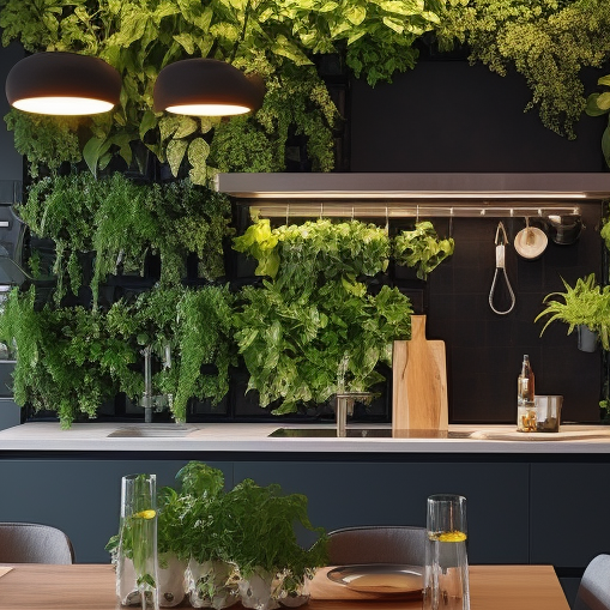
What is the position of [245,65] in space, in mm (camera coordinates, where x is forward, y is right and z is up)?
(4918, -243, 974)

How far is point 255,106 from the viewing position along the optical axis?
3.34m

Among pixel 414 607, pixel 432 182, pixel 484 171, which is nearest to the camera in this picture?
pixel 414 607

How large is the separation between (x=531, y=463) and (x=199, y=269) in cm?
165

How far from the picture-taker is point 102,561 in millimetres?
4652

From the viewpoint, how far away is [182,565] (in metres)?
2.70

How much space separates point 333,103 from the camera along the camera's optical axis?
5117mm

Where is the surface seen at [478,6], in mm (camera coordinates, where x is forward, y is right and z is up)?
(5003, 722, 1238)

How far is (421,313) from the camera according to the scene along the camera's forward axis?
5224 mm

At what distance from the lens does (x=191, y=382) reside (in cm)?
494

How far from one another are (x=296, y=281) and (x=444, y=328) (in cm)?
69

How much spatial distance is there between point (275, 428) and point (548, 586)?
7.40 ft

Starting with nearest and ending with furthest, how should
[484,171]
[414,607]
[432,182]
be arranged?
[414,607]
[432,182]
[484,171]

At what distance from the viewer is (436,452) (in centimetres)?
451

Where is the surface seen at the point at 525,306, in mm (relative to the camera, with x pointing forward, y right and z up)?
(5195, 958, -6)

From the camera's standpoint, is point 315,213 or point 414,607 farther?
point 315,213

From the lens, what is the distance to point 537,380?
520cm

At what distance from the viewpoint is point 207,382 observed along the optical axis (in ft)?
16.7

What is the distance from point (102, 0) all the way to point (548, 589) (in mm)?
3275

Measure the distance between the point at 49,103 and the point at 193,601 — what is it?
58.0 inches

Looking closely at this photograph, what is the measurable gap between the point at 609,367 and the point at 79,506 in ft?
7.52

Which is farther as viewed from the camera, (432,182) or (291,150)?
(291,150)

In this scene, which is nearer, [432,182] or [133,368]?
[432,182]
